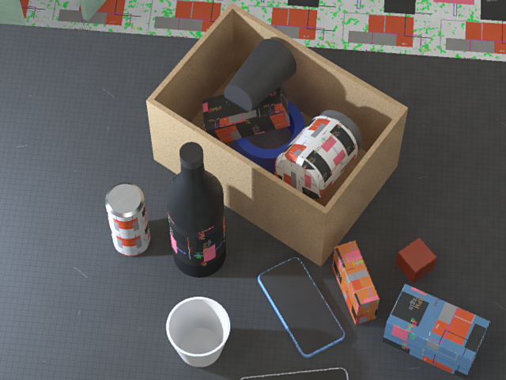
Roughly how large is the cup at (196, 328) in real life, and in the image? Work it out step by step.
Physical size ≈ 8.8 cm
Edge pixels: (182, 358), (211, 300)
Size in pixels = √((211 - 182)² + (358 - 300)²) = 65 px
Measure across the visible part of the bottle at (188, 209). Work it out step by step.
Physical size ≈ 7.4 cm
Edge pixels: (167, 211), (223, 208)
Size in pixels = √((223 - 167)² + (211 - 208)²) = 56 px
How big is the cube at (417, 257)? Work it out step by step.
Physical size ≈ 4.8 cm
Edge pixels: (403, 271), (429, 248)
Size in pixels = √((429 - 403)² + (271 - 248)²) = 35 px
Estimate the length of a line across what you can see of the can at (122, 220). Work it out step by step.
Physical size ≈ 5.1 cm
Edge pixels: (110, 223), (146, 215)
Size in pixels = √((146 - 110)² + (223 - 215)²) = 37 px
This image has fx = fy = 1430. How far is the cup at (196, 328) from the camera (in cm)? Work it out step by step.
Distance = focal length · physical size / size in pixels = 1430 · 8.8 / 65 = 193.6 cm
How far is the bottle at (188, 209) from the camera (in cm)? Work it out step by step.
Distance = focal length · physical size / size in pixels = 1430 · 7.4 / 56 = 189.0 cm
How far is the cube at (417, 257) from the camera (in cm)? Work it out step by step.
Distance = focal length · physical size / size in pixels = 1430 · 4.8 / 35 = 196.1 cm
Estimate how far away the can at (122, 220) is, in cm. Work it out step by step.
Distance = focal length · physical size / size in pixels = 1430 · 5.1 / 37 = 197.1 cm
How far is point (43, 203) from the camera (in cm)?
208.5
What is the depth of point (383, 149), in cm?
197.3
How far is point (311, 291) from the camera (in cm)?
201.2
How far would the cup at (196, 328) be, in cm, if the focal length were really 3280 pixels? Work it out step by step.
Distance = focal length · physical size / size in pixels = 3280 · 8.8 / 65 = 444.1 cm
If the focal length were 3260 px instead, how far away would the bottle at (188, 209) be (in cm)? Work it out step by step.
Distance = focal length · physical size / size in pixels = 3260 · 7.4 / 56 = 430.8 cm
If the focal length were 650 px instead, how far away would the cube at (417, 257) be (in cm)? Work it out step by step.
Distance = focal length · physical size / size in pixels = 650 · 4.8 / 35 = 89.1 cm
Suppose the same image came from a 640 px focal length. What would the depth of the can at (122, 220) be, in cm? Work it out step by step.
Distance = focal length · physical size / size in pixels = 640 · 5.1 / 37 = 88.2 cm
